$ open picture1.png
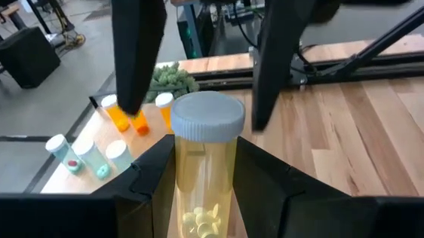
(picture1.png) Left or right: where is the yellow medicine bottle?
left
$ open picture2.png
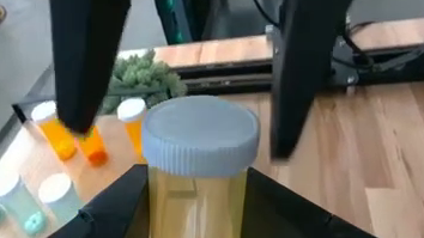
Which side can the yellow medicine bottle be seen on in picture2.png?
left
